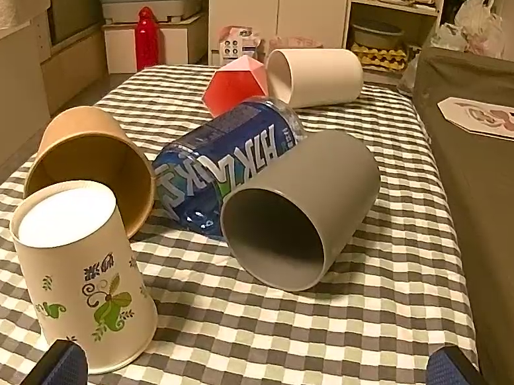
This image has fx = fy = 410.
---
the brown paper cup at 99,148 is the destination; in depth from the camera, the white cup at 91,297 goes farther
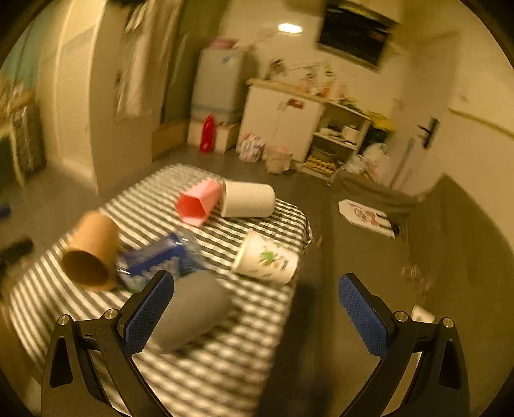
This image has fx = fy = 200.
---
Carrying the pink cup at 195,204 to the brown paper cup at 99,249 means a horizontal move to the left in the frame.
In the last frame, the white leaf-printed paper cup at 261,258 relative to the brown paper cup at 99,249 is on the right.
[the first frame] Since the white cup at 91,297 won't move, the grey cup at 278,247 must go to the left in the image to meet it.
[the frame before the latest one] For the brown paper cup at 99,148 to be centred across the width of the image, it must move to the right.
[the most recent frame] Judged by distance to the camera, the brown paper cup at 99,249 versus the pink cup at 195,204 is closer.
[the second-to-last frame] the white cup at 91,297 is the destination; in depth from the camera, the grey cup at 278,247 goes closer
